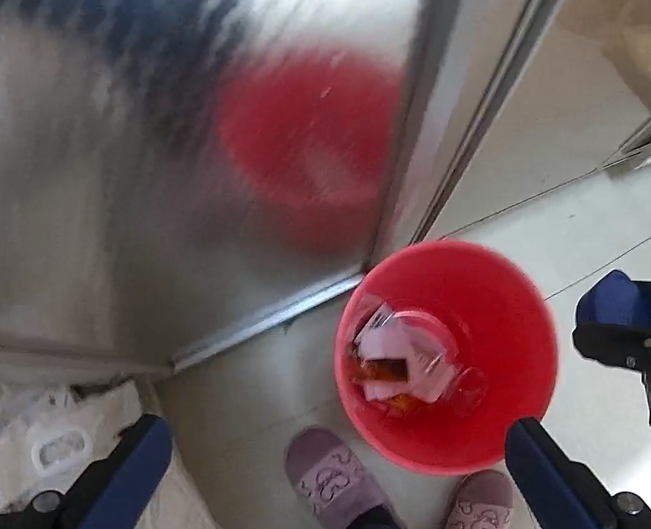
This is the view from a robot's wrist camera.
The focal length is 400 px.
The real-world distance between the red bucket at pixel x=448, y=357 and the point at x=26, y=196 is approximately 45 centimetres.
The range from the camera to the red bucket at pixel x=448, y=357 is 46 centimetres.
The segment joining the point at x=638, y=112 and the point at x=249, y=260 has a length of 48 centimetres.
